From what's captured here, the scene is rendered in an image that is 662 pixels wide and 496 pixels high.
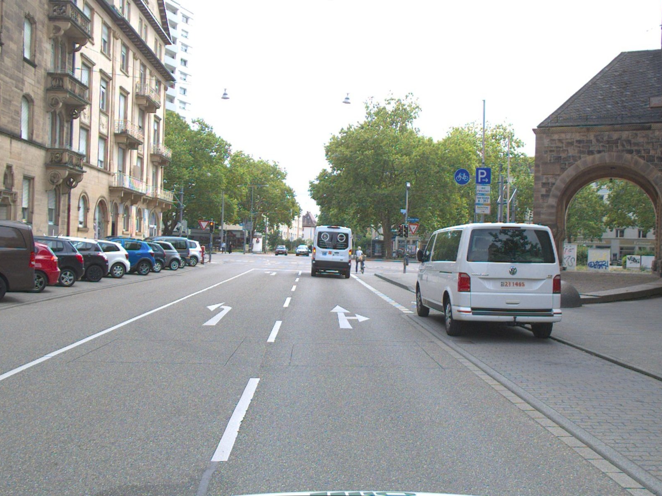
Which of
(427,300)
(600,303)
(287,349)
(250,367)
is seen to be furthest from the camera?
(600,303)

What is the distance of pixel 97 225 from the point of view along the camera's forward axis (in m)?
43.1

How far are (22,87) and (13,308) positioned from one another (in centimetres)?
1894

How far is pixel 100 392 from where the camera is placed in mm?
6957

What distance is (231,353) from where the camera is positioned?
378 inches

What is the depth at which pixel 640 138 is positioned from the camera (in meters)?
29.0

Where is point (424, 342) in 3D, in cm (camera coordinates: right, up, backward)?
(156, -149, -1110)

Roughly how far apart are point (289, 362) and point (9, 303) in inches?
399

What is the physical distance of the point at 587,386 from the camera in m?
7.55

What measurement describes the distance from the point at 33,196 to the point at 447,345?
90.5ft

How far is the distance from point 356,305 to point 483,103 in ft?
50.7

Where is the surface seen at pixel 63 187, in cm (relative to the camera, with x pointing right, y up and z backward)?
(-1454, 311, -3621)

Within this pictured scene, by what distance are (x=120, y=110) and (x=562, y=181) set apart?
31.3 m

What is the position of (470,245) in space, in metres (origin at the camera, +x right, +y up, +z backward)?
(2.39, 0.03, -11.48)

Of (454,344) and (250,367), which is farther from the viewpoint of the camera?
(454,344)

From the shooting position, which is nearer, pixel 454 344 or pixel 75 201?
pixel 454 344

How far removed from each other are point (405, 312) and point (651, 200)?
77.6ft

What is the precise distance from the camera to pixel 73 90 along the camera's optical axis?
34.7 meters

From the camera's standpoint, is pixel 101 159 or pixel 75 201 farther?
pixel 101 159

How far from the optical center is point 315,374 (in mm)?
8101

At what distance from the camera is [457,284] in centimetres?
1165

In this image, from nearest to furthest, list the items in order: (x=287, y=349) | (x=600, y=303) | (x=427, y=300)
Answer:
(x=287, y=349)
(x=427, y=300)
(x=600, y=303)

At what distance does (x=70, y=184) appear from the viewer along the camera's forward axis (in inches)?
1430
